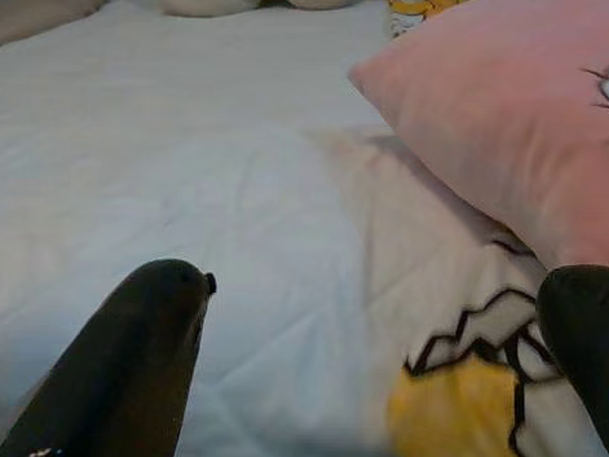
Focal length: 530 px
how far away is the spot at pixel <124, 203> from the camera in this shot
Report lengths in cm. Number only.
50.4
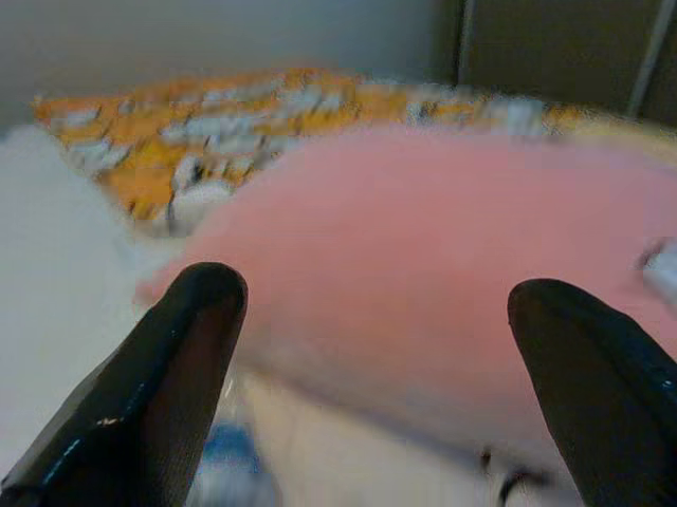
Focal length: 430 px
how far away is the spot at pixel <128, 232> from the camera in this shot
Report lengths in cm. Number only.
53.2
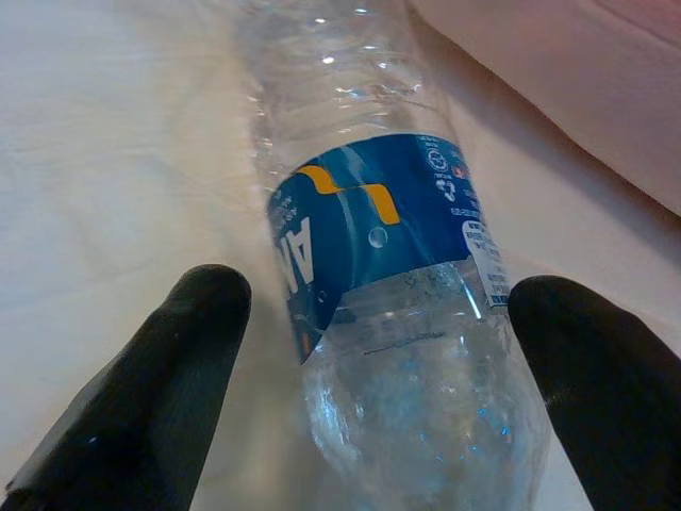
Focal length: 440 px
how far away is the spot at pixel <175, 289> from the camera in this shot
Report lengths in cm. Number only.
9.0
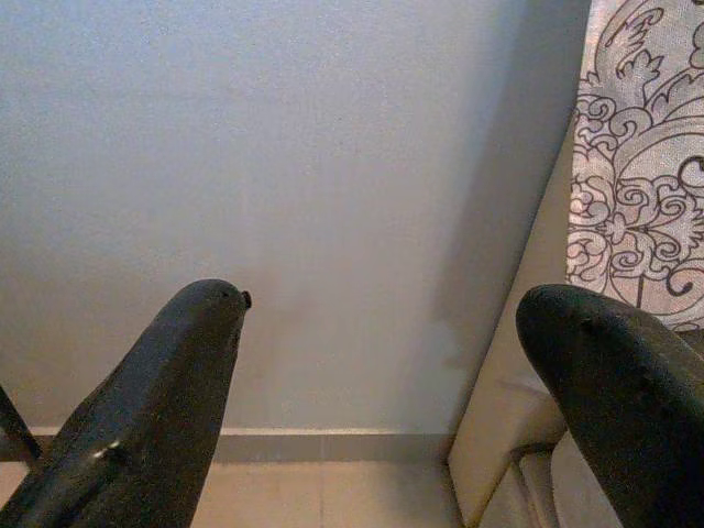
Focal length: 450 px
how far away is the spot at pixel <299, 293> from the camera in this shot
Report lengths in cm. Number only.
62.6
